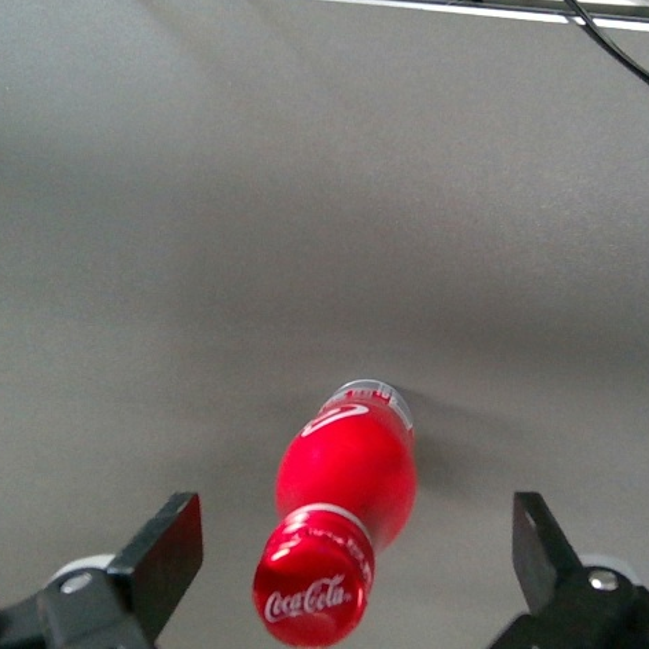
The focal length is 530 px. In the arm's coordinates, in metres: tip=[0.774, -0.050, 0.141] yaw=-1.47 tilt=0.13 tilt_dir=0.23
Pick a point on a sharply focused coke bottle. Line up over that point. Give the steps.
Sharply focused coke bottle: pixel (345, 477)
Where the gripper would land: (351, 501)
Offset right in the picture ~ -0.002 m
Offset up in the picture ~ 0.006 m
Picture right, in the arm's axes = (cos(yaw), sin(yaw)) = (cos(-1.47), sin(-1.47)) = (0.101, -0.995)
Picture up, in the arm's axes = (-sin(yaw), cos(yaw)) = (0.995, 0.101)
Move = offset right * picture right + offset up * picture up = -0.002 * (0.101, -0.995) + 0.006 * (0.995, 0.101) = (0.006, 0.003) m
Goal = tip + move = (0.774, -0.050) + (0.006, 0.003) = (0.780, -0.047) m
Length of the move = sqrt(0.006**2 + 0.003**2) = 0.007 m
Lined up before moving (within 0.02 m)? 0.007 < 0.02, so yes
